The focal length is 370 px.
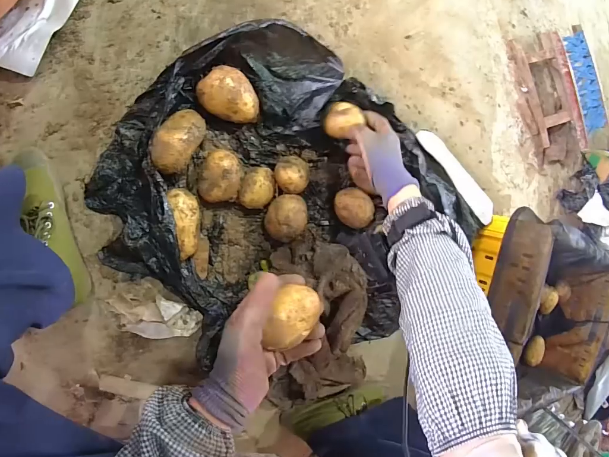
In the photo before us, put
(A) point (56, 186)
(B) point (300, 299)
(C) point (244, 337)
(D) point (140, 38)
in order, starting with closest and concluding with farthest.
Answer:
1. (C) point (244, 337)
2. (B) point (300, 299)
3. (A) point (56, 186)
4. (D) point (140, 38)

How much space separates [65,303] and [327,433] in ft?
1.53

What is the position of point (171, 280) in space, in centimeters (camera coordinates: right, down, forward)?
(-19.5, 7.6, 51.3)

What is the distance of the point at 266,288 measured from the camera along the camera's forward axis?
1.051ft

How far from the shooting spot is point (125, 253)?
1.604 ft

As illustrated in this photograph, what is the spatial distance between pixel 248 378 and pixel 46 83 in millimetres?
520

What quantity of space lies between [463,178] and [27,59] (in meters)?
0.79

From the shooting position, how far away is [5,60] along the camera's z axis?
0.38 metres

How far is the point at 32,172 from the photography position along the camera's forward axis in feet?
1.37

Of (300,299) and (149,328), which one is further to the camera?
(149,328)

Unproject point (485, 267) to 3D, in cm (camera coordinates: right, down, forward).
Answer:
(38.0, 7.8, 70.0)

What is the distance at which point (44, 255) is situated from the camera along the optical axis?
0.36 m

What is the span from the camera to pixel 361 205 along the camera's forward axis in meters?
0.60

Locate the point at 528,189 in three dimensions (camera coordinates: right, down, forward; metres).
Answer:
(0.635, -0.111, 0.891)

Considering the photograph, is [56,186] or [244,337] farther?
[56,186]

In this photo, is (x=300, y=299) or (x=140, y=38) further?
(x=140, y=38)

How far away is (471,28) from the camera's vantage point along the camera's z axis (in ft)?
2.39

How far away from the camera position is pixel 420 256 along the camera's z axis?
382 mm

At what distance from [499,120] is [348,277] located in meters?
0.58

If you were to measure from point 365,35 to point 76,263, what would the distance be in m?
0.64

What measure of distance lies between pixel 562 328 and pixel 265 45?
1.21 m

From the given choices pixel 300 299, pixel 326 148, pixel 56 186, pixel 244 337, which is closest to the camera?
pixel 244 337

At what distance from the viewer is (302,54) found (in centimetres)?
54.1
